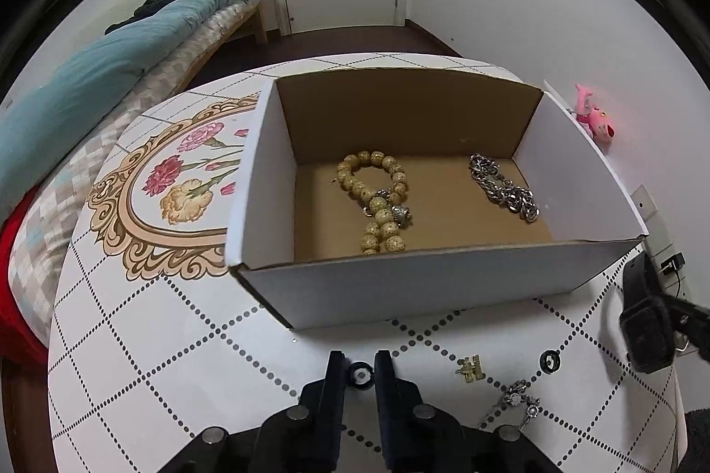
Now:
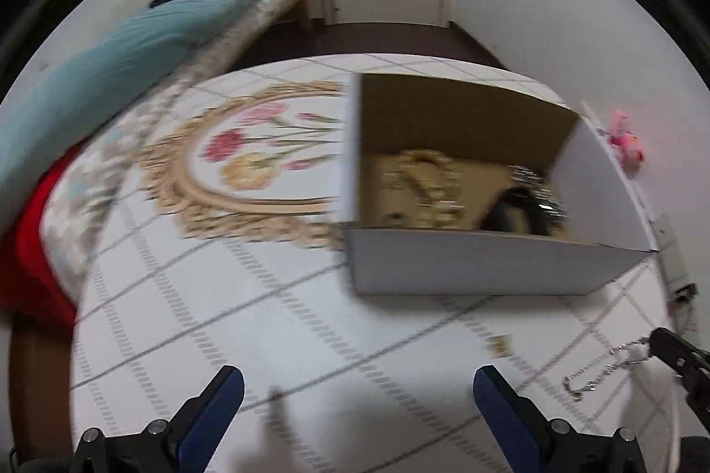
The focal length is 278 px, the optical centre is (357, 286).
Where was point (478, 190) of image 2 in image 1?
[432, 189]
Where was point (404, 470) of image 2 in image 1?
out of view
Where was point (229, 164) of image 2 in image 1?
[168, 195]
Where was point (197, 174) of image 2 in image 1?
[139, 209]
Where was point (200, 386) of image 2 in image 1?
[157, 434]
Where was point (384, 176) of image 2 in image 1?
[324, 188]
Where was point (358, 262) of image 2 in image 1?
[272, 303]
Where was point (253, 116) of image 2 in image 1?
[192, 140]
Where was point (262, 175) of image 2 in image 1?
[199, 203]
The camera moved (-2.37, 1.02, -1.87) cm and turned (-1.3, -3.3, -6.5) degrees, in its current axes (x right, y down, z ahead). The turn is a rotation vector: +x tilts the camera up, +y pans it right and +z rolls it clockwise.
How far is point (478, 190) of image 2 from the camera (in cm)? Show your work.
Same point in image 1: (432, 189)
Lens distortion: too large to triangulate
Depth ≈ 18.1 cm
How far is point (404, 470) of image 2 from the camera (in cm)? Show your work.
Same point in image 1: out of view, so can't triangulate
Depth ≈ 12.2 cm
